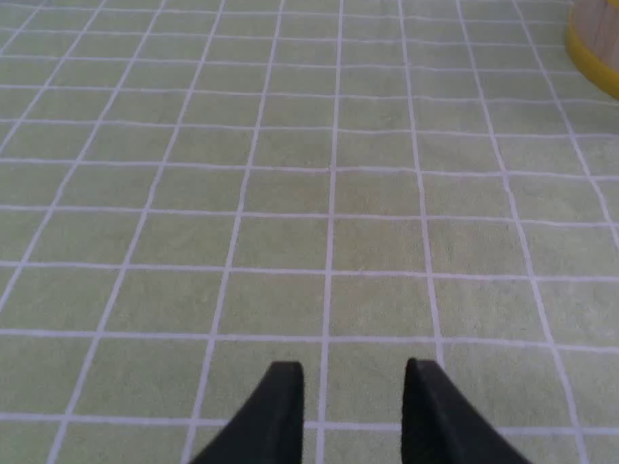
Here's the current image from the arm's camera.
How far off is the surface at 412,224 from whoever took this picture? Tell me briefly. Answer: It's roughly 12.6 inches from the lens.
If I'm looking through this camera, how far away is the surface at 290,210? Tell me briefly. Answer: It's about 12.9 inches away.
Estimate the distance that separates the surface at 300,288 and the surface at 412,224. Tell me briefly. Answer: That's roughly 2.9 inches.
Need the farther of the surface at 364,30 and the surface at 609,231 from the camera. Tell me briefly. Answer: The more distant is the surface at 364,30.
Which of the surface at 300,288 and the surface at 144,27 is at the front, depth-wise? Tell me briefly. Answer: That's the surface at 300,288.
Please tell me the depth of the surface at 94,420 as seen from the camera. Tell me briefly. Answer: 9.4 inches or so.
